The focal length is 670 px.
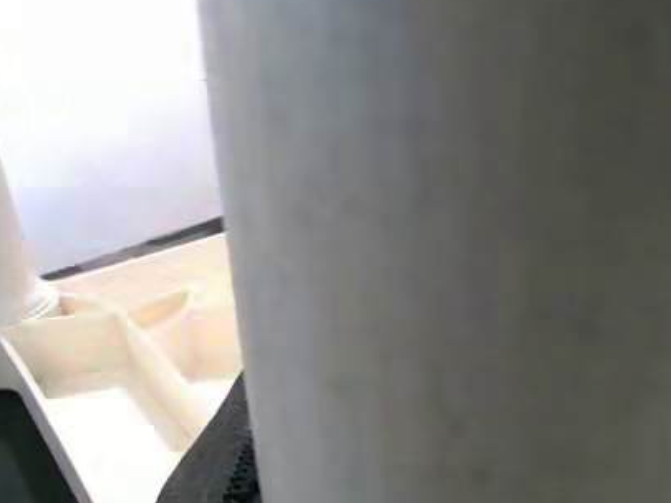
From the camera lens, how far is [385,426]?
0.053m

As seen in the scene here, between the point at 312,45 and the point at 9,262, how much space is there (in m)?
0.374

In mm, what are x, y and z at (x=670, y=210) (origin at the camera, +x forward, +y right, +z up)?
(43, 22, 3)

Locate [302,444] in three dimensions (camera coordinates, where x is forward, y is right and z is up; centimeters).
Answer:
(5.8, -0.3, -1.7)

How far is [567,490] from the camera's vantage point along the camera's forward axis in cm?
5.2

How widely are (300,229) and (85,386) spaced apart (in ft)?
1.063

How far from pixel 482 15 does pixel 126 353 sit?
34.3 cm

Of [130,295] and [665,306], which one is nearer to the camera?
[665,306]

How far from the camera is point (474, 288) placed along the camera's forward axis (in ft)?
0.154

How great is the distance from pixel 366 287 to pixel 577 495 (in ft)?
0.079

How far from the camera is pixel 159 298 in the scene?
0.373m

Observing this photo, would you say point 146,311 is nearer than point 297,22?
No

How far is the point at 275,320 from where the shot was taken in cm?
5.6

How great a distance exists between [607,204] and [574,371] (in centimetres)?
1.3

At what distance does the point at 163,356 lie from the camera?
32.7cm

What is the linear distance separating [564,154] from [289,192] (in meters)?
0.020

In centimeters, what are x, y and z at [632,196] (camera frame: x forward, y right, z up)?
(4.3, 2.0, 0.4)

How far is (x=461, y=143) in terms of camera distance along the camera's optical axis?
4.4 centimetres

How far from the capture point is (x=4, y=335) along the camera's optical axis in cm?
35.1

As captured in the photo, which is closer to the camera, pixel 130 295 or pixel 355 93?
pixel 355 93

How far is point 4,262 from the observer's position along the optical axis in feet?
1.227
